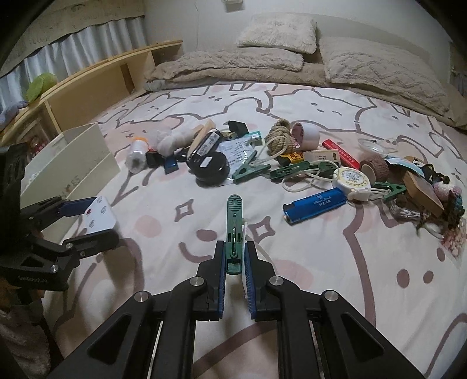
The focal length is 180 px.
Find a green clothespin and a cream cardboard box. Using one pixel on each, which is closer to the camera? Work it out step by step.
Green clothespin: at (234, 244), depth ≈ 11.5 cm
Cream cardboard box: at (88, 161), depth ≈ 24.5 cm
Compare the depths: 11.5 < 24.5
Answer: green clothespin
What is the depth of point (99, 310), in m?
0.123
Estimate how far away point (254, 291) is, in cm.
7.4
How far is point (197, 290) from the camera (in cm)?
7.1
